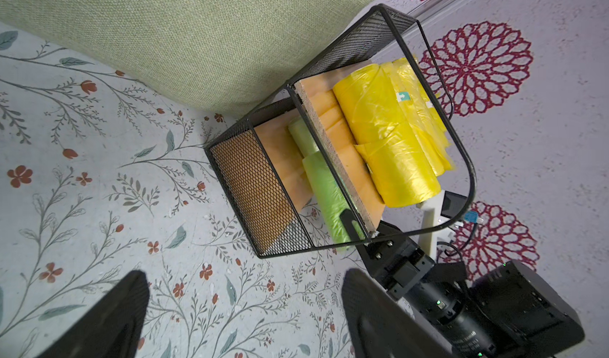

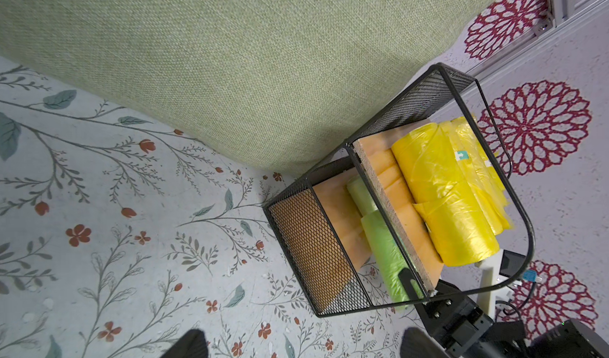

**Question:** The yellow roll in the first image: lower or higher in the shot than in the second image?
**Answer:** Higher

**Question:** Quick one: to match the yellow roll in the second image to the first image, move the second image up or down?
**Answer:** Up

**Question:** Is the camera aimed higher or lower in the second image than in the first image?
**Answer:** Higher

